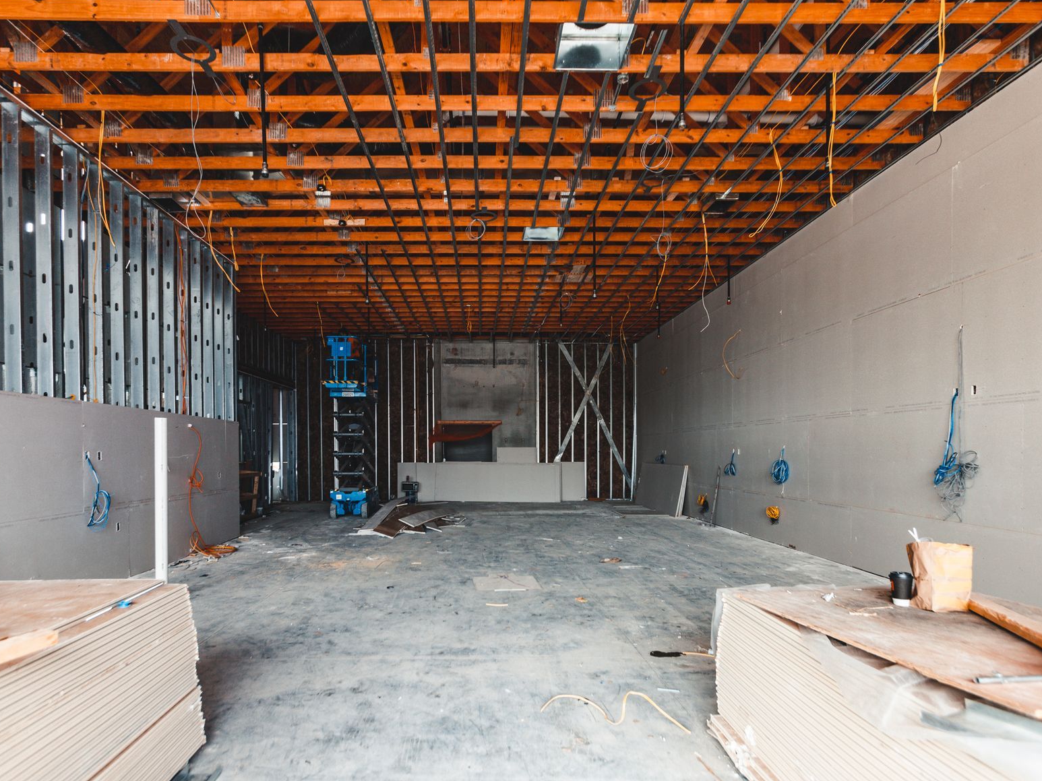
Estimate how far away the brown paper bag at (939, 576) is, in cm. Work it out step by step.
Edges: (939, 542), (939, 611)
Physical size ≈ 24.7 cm
Size in pixels = 611 - 542 = 69 px
Focal length ≈ 560 px
Distance from the camera = focal length * physical size / size in pixels = 560 * 24.7 / 69 = 200.5 cm
